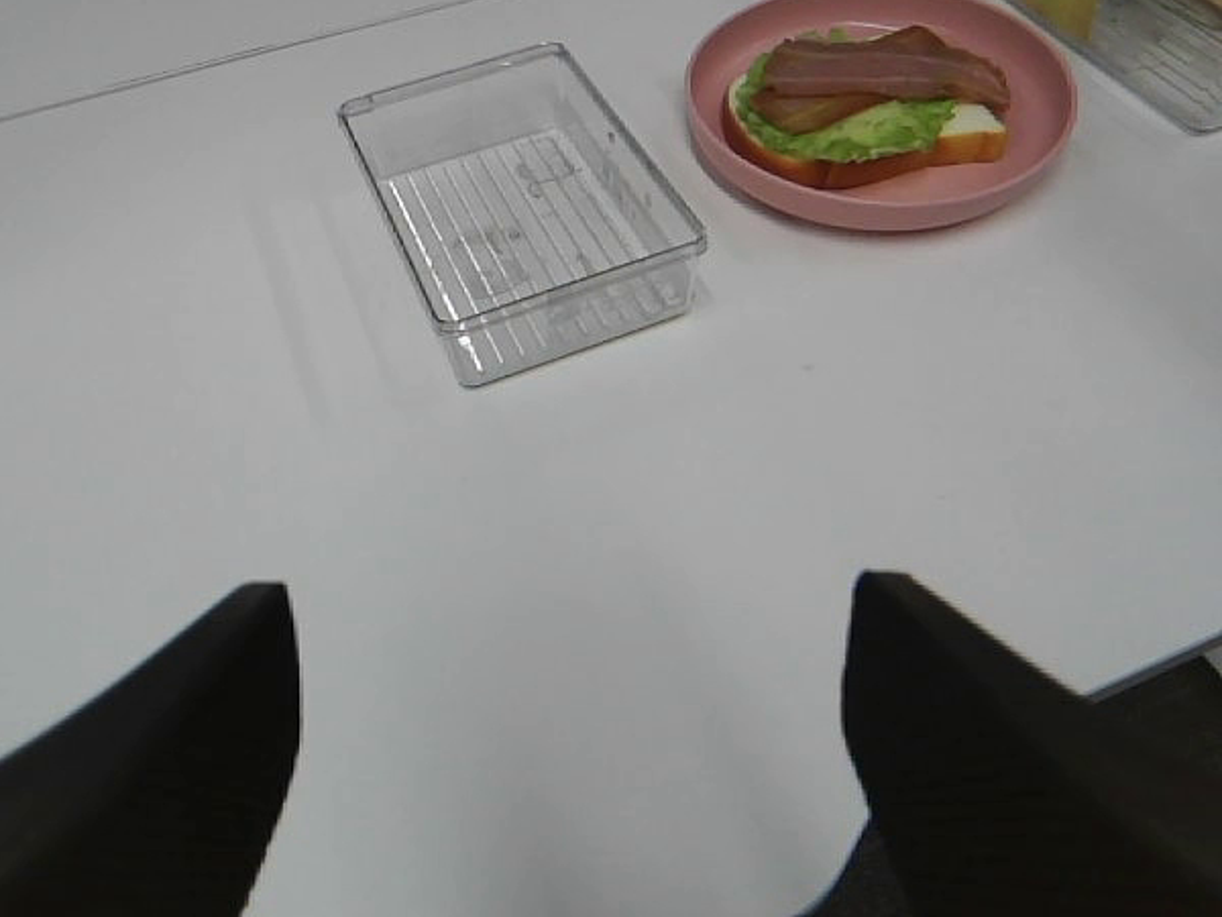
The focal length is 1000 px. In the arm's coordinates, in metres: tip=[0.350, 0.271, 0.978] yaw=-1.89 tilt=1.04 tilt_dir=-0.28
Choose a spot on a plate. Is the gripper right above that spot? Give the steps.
Plate: pixel (878, 214)
Spot straight below the gripper: below the picture
Gap right in the picture ≈ 0.148 m
Gap up in the picture ≈ 0.329 m
Picture right, in the arm's axes = (cos(yaw), sin(yaw)) = (cos(-1.89), sin(-1.89)) = (-0.314, -0.949)
Picture up, in the arm's axes = (-sin(yaw), cos(yaw)) = (0.949, -0.314)
Move = gap right · picture right + gap up · picture up = 0.148 · (-0.314, -0.949) + 0.329 · (0.949, -0.314) = (0.266, -0.244) m
New position = tip + move = (0.350, 0.271) + (0.266, -0.244) = (0.616, 0.027) m
Length of the move = √(0.266² + (-0.244)²) = 0.361 m
Lined up (within 0.02 m)? 0.361 ≥ 0.02, so no
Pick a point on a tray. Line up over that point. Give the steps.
Tray: pixel (522, 214)
Spot straight below the gripper: below the picture
Gap right in the picture ≈ -0.034 m
Gap up in the picture ≈ 0.366 m
Picture right, in the arm's axes = (cos(yaw), sin(yaw)) = (cos(-1.89), sin(-1.89)) = (-0.314, -0.949)
Picture up, in the arm's axes = (-sin(yaw), cos(yaw)) = (0.949, -0.314)
Move = gap right · picture right + gap up · picture up = -0.034 · (-0.314, -0.949) + 0.366 · (0.949, -0.314) = (0.358, -0.083) m
New position = tip + move = (0.350, 0.271) + (0.358, -0.083) = (0.708, 0.188) m
Length of the move = √(0.358² + (-0.083)²) = 0.367 m
Lined up already (within 0.02 m)? 0.367 ≥ 0.02, so no
